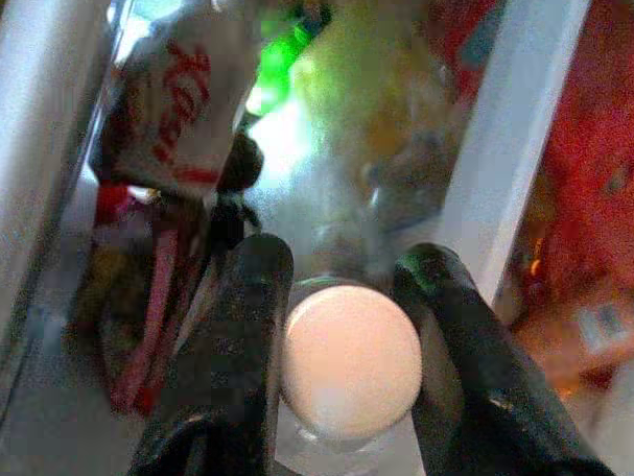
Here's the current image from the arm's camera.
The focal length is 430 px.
1. Compare the depth of the spot at (8, 149) and the spot at (226, 358); which is closer to the camera?
spot at (226, 358)
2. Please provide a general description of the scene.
The view is blurry and looks into a cluttered space divided by pale, straight edges. Dark gripper fingers reach in around an item with a round, pale top, and various packages and colorful objects lie around them. A bright green patch and a glare of light are visible near the top, while red and orange items fill the right side.
3. Say how far the pale round cap @ (352, 360) is from the spot at (268, 350). In cm, please. Just the number.
1.8
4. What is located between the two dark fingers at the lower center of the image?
It is an object with a round, pale peach-colored top, resembling a capped container.
5. At what distance from the camera does the pale round cap @ (352, 360) appear (cm)? Just the number.
7.4
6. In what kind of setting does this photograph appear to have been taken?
A cluttered container or compartment
7. If I drew a straight line from the spot at (226, 358) to the spot at (8, 149), how long would it be (cm)? Just the number.
6.4
